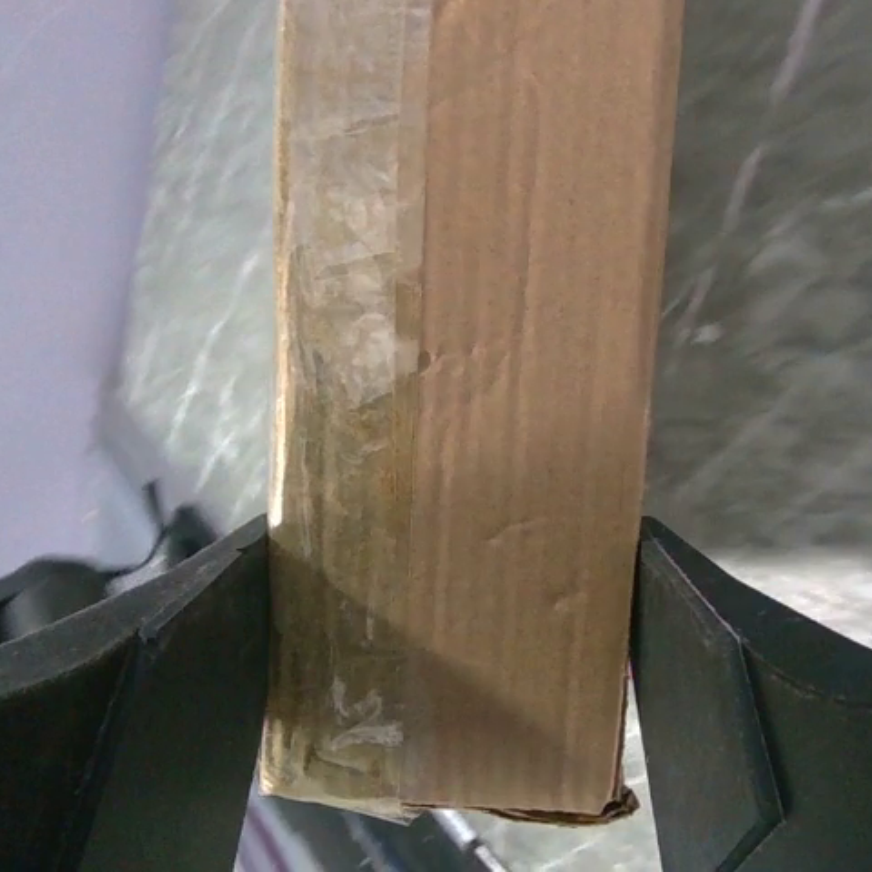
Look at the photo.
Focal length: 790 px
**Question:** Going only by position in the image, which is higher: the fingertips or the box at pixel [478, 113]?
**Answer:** The box at pixel [478, 113].

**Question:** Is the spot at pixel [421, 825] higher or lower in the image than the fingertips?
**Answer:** Lower.

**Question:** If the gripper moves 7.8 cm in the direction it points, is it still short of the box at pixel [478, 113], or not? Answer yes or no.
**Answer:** No.

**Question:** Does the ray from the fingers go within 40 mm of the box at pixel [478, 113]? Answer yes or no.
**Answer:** No.

